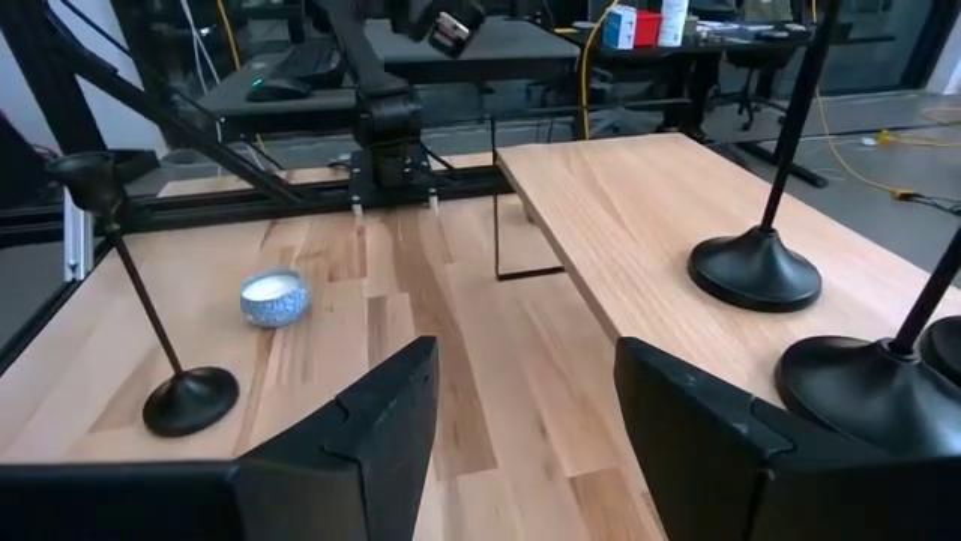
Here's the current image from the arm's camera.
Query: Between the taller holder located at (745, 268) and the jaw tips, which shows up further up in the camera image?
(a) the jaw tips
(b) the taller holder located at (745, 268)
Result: (b)
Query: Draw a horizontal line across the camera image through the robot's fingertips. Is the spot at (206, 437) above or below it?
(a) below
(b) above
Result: (a)
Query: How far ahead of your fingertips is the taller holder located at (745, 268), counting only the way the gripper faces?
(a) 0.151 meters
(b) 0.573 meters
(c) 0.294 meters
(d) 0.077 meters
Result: (a)
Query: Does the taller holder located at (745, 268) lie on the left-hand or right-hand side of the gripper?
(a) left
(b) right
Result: (b)
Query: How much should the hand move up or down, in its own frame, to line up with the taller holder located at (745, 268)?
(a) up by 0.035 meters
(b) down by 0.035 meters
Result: (b)
